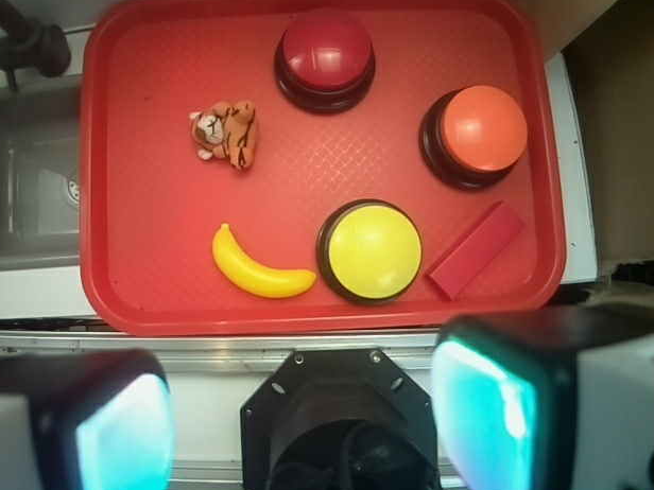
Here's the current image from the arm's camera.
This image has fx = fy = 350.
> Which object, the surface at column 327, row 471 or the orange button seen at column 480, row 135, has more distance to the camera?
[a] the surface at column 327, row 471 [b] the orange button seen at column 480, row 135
b
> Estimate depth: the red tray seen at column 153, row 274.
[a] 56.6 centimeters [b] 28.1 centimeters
b
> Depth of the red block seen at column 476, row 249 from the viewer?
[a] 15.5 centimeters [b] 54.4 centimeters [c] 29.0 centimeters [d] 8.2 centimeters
c
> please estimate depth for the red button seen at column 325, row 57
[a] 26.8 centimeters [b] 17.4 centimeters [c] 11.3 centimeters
a
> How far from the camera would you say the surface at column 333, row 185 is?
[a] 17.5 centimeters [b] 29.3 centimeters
b
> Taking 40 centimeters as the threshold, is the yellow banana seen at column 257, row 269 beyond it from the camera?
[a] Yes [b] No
b
